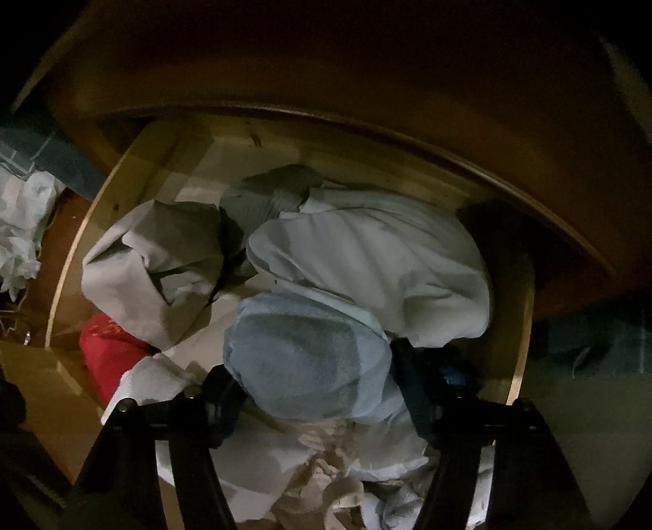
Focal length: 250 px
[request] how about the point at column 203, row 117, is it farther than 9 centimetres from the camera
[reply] Yes
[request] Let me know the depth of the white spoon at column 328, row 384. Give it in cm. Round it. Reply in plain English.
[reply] The camera can't see the white spoon from here.
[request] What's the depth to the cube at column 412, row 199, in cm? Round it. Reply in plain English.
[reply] I can't find the cube in this picture.
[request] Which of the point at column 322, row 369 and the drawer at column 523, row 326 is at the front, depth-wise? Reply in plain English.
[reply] The point at column 322, row 369, by the look of it.
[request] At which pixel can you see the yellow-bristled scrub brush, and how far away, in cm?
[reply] This image doesn't seem to have a yellow-bristled scrub brush in it.
